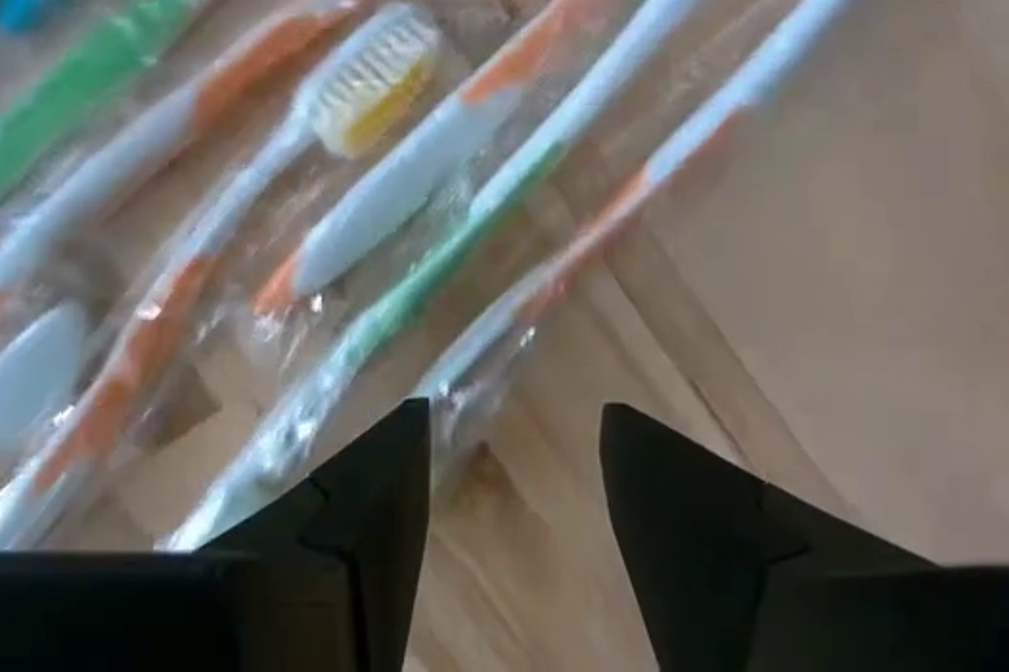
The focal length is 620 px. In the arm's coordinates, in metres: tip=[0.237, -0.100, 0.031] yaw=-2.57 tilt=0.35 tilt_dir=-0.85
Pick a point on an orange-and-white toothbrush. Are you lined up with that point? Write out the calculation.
Orange-and-white toothbrush: at (456, 129)
Where the gripper would land: (517, 419)
Offset right in the image ≈ -0.012 m
Offset up in the image ≈ 0.060 m
Image right, in the arm's axes = (cos(yaw), sin(yaw)) = (cos(-2.57), sin(-2.57)) = (-0.841, -0.541)
Image up, in the arm's axes = (-sin(yaw), cos(yaw)) = (0.541, -0.841)
Move = offset right × image right + offset up × image up = -0.012 × (-0.841, -0.541) + 0.060 × (0.541, -0.841) = (0.043, -0.044) m
Target = tip + move = (0.237, -0.100) + (0.043, -0.044) = (0.280, -0.144) m
Length of the move = √(0.043² + (-0.044)²) = 0.062 m
Lined up (within 0.02 m)? 0.062 ≥ 0.02, so no
